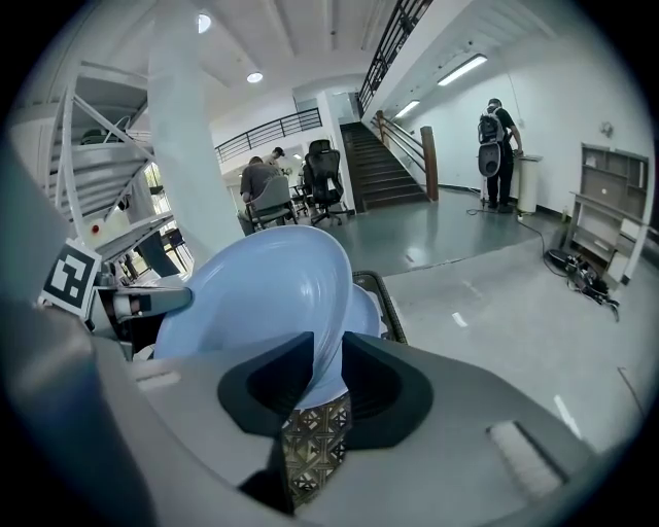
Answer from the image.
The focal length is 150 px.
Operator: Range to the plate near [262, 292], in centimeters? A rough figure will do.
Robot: 15 cm.
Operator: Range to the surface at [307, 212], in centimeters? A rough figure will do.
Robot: 358 cm.
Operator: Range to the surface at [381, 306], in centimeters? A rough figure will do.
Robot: 29 cm.
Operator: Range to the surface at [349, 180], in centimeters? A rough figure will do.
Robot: 223 cm.
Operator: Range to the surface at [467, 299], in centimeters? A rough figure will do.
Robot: 65 cm.
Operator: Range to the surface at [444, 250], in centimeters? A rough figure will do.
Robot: 104 cm.
